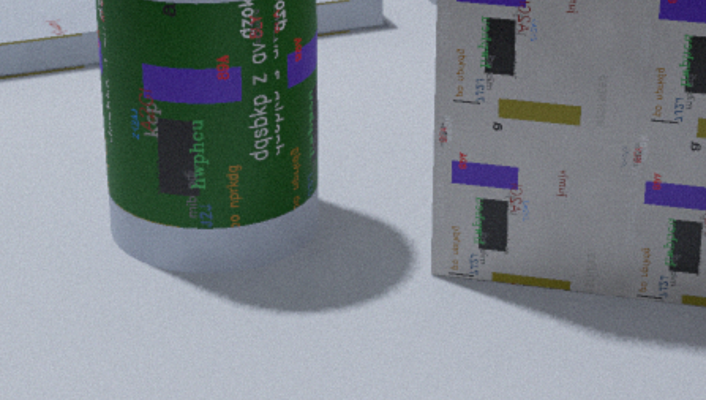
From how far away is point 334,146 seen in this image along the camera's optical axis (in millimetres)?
592

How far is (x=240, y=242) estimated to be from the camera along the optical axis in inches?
19.97

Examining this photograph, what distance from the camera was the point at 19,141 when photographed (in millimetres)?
596

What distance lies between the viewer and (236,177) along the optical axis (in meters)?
0.50

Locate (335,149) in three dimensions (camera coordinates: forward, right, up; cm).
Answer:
(59.0, -0.6, 1.8)

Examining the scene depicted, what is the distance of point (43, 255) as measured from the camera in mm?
520

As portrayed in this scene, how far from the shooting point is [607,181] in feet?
1.57

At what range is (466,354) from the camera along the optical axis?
1.536 feet

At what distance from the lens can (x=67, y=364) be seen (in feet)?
1.52

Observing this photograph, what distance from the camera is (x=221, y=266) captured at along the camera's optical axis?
50.9 cm
